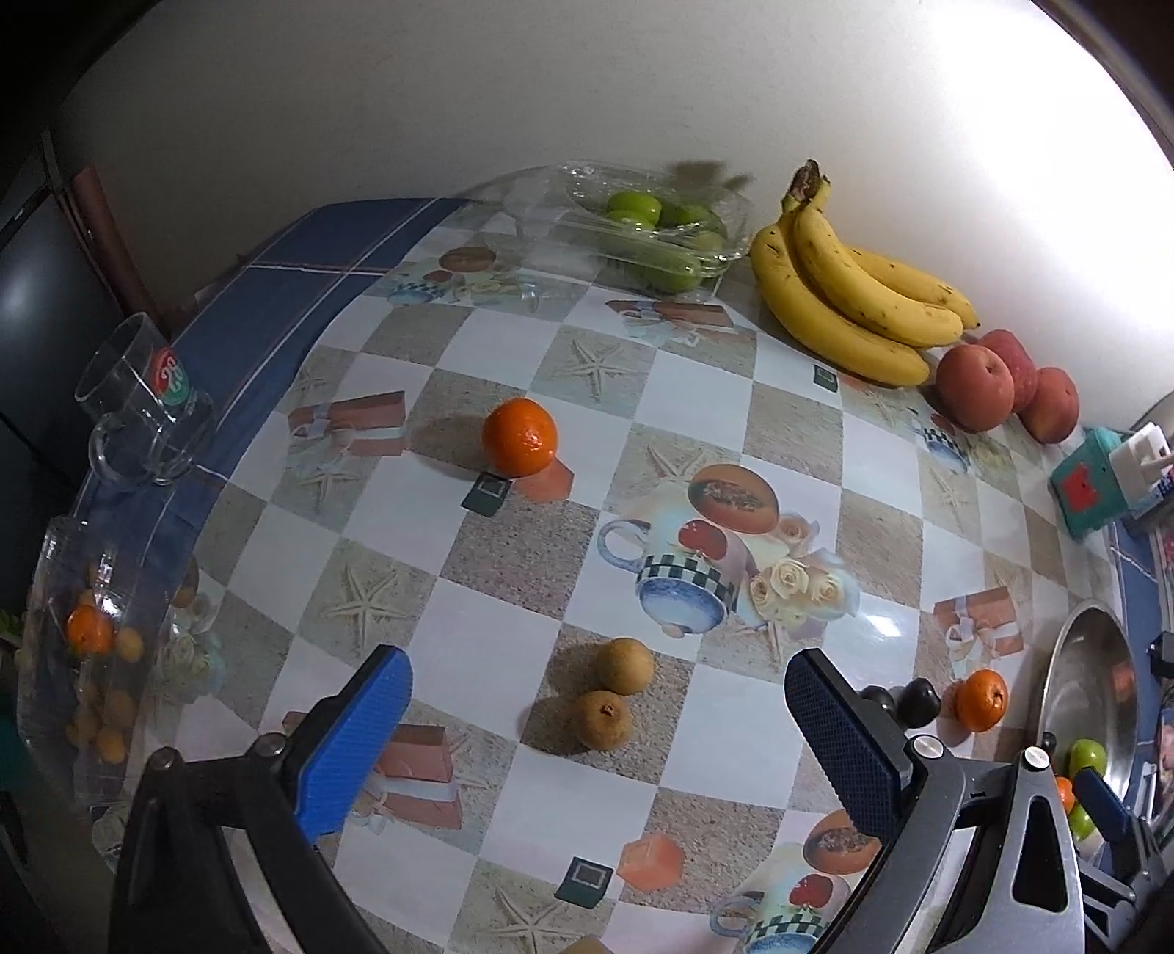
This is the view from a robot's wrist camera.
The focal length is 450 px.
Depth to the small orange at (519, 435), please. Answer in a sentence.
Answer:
Along the camera's viewing axis, the small orange at (519, 435) is 21.6 cm out.
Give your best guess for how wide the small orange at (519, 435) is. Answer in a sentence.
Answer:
For the small orange at (519, 435), the width is 3.8 cm.
